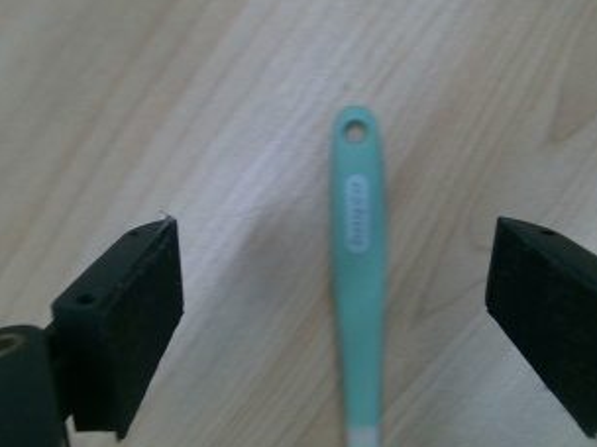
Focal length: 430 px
Estimate how far from the lens the point at [48, 104] is. [inches] Return JSON.
Answer: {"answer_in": 5.7}
Estimate how far from the lens the point at [381, 259] is. [inches] Return JSON.
Answer: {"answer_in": 5.3}
Estimate how far from the lens the point at [588, 22] is. [inches] Return JSON.
Answer: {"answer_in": 5.3}
Estimate how far from the lens the point at [297, 179] is. [inches] Return JSON.
Answer: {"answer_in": 5.6}
Estimate how far from the lens the point at [158, 240] is. [inches] Return JSON.
Answer: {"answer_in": 3.4}
Estimate how far from the lens the point at [89, 293] is. [inches] Return JSON.
Answer: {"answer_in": 2.6}
How far is it from the point at [381, 259] over to the point at [297, 179]? [inches] Return JSON.
Answer: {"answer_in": 1.5}
How far into the scene is the point at [456, 389], counting from the camera? [inches] Return JSON.
Answer: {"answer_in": 5.6}
